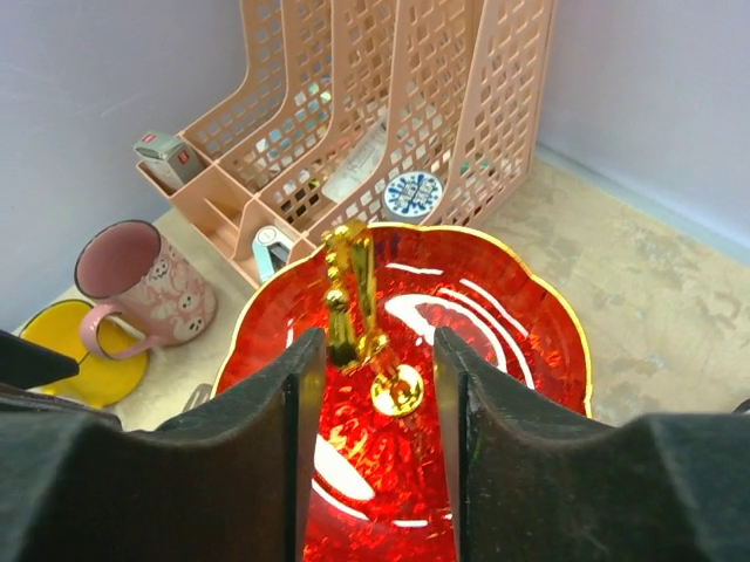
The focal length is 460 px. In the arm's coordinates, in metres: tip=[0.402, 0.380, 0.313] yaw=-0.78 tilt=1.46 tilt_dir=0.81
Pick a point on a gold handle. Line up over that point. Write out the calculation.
Gold handle: pixel (396, 391)
Going straight down, the gripper lands at: (404, 401)
Error right in the image ≈ -0.004 m
Error up in the image ≈ 0.005 m
Image right, in the arm's axes = (cos(yaw), sin(yaw)) = (cos(-0.78), sin(-0.78)) = (0.711, -0.703)
Image up, in the arm's axes = (-sin(yaw), cos(yaw)) = (0.703, 0.711)
Move = error right × image right + error up × image up = -0.004 × (0.711, -0.703) + 0.005 × (0.703, 0.711) = (0.001, 0.006) m
Goal = tip + move = (0.402, 0.380) + (0.001, 0.006) = (0.403, 0.386) m
Distance to move = √(0.001² + 0.006²) = 0.006 m
Already lined up (within 0.02 m)? 0.006 < 0.02, so yes
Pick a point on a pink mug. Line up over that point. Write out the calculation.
Pink mug: pixel (170, 301)
Going straight down, the gripper lands at: (404, 401)
Error right in the image ≈ -0.243 m
Error up in the image ≈ 0.159 m
Image right, in the arm's axes = (cos(yaw), sin(yaw)) = (cos(-0.78), sin(-0.78)) = (0.711, -0.703)
Image up, in the arm's axes = (-sin(yaw), cos(yaw)) = (0.703, 0.711)
Move = error right × image right + error up × image up = -0.243 × (0.711, -0.703) + 0.159 × (0.703, 0.711) = (-0.061, 0.284) m
Goal = tip + move = (0.402, 0.380) + (-0.061, 0.284) = (0.341, 0.664) m
Distance to move = √((-0.061)² + 0.284²) = 0.290 m
Already lined up (within 0.02 m)? 0.290 ≥ 0.02, so no
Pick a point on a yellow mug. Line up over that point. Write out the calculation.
Yellow mug: pixel (102, 381)
Going straight down, the gripper lands at: (404, 401)
Error right in the image ≈ -0.316 m
Error up in the image ≈ 0.093 m
Image right, in the arm's axes = (cos(yaw), sin(yaw)) = (cos(-0.78), sin(-0.78)) = (0.711, -0.703)
Image up, in the arm's axes = (-sin(yaw), cos(yaw)) = (0.703, 0.711)
Move = error right × image right + error up × image up = -0.316 × (0.711, -0.703) + 0.093 × (0.703, 0.711) = (-0.159, 0.288) m
Goal = tip + move = (0.402, 0.380) + (-0.159, 0.288) = (0.243, 0.668) m
Distance to move = √((-0.159)² + 0.288²) = 0.329 m
Already lined up (within 0.02 m)? 0.329 ≥ 0.02, so no
